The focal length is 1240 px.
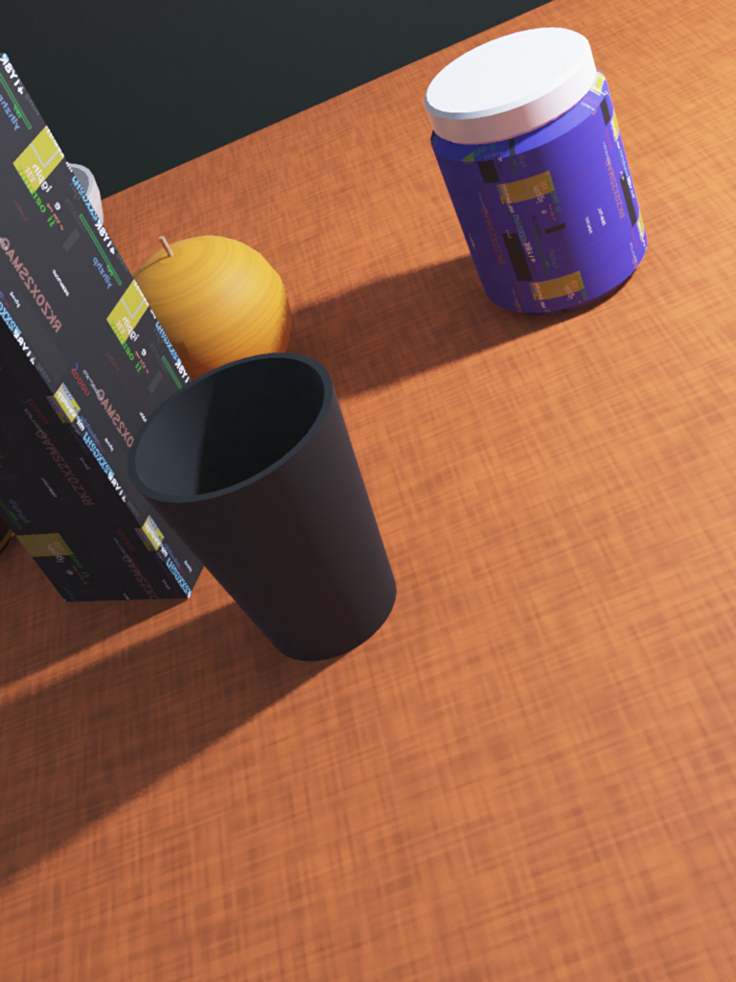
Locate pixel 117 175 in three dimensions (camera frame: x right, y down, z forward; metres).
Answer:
(-0.237, -0.297, 1.174)

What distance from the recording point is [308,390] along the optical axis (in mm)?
446

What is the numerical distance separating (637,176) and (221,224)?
268mm

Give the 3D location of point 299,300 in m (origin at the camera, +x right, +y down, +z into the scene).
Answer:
(-0.037, -0.102, 0.668)

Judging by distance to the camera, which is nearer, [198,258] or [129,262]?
[198,258]

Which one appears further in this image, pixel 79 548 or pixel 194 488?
pixel 79 548

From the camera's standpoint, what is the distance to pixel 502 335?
1.887 feet

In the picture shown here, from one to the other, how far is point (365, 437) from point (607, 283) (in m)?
0.13

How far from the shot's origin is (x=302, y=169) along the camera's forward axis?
31.18 inches

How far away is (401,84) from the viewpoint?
83.4 cm

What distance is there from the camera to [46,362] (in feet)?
1.47

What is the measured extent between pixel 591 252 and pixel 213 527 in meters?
0.23

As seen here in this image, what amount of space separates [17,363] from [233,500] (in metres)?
0.10

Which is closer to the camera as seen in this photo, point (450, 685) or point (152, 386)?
point (450, 685)

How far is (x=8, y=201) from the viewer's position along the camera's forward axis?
0.43 meters

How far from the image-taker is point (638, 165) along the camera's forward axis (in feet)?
2.11

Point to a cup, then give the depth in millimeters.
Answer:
(276,519), 407 millimeters

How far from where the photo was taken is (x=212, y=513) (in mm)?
401
